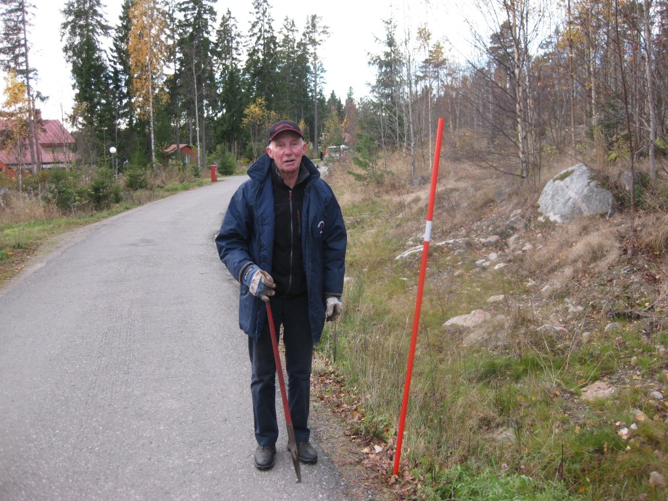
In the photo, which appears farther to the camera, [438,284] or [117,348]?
[438,284]

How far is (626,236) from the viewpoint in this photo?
289 inches

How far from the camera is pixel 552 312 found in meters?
6.60

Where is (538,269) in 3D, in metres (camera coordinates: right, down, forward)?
(3.08, 0.28, 8.12)

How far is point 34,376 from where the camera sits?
190 inches

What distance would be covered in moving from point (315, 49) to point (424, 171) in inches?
1913

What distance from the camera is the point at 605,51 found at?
8719 mm

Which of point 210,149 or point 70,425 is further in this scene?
point 210,149

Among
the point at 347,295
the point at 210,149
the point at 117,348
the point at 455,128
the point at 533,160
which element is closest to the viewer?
the point at 117,348

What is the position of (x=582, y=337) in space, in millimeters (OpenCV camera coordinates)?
(2653, 928, 5746)

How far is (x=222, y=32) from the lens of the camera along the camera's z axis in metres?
52.8

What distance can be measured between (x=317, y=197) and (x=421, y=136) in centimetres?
1977

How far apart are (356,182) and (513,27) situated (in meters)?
10.1

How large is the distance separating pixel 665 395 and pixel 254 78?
172 feet

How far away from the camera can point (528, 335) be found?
597 cm

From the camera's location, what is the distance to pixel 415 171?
64.4 feet

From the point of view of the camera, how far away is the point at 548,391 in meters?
4.84

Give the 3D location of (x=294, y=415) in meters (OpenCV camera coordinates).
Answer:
(-0.26, 1.10, 3.58)

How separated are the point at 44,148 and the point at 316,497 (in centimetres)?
5873

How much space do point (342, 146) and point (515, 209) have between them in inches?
824

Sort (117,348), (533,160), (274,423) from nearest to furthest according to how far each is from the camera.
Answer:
1. (274,423)
2. (117,348)
3. (533,160)

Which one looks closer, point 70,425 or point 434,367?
point 70,425

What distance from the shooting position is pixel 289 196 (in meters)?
3.41
